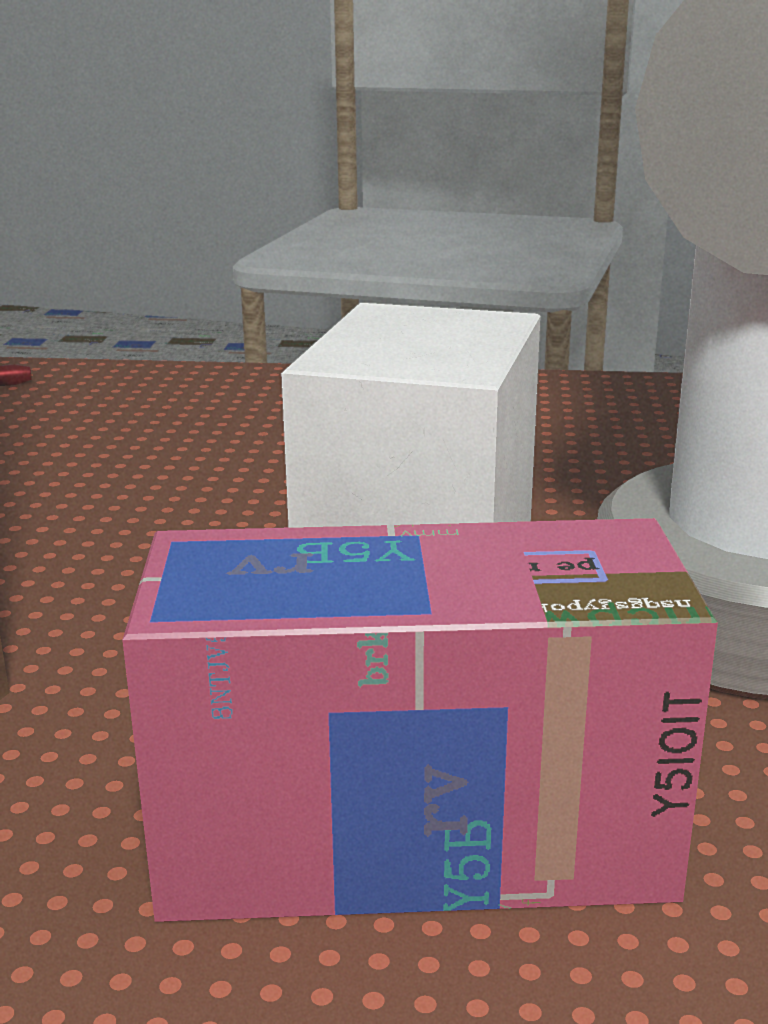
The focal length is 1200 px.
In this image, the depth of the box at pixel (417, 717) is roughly 24 centimetres.
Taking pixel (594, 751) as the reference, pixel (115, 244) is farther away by 269 centimetres.
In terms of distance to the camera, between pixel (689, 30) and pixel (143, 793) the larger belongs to pixel (689, 30).
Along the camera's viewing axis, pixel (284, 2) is 258 centimetres out.
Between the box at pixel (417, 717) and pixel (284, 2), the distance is 261 centimetres.
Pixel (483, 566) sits 25 centimetres from the camera.
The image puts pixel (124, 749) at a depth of 31 centimetres.
